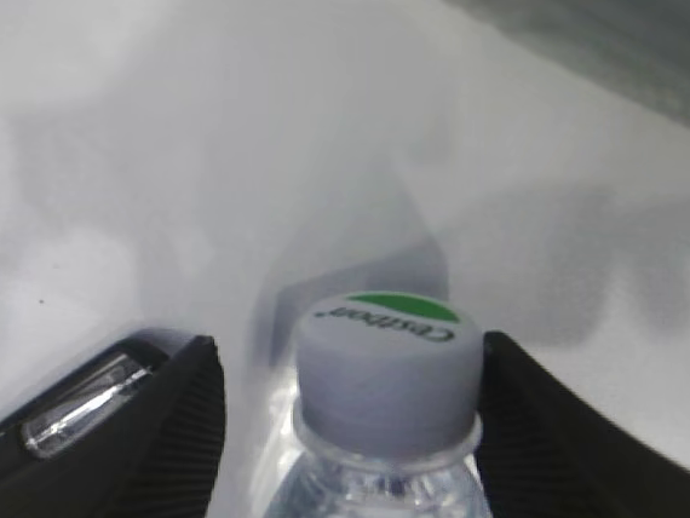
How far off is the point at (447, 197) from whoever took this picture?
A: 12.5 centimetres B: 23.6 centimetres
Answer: A
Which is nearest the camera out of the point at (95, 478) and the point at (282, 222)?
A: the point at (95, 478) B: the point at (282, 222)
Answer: A
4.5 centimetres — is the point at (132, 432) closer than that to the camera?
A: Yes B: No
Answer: B
